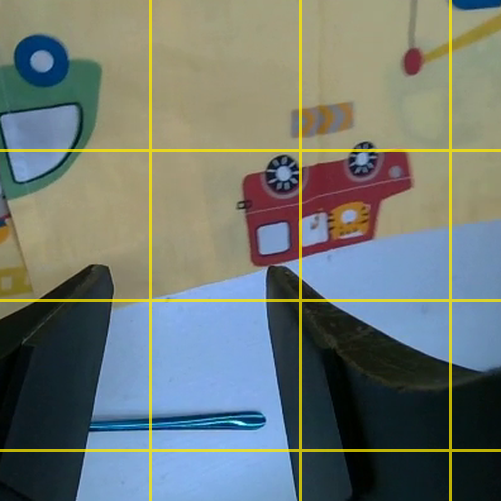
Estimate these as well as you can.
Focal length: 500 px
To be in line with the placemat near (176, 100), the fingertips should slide 6 millimeters to the left.
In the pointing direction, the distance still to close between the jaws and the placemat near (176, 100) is 90 millimeters.
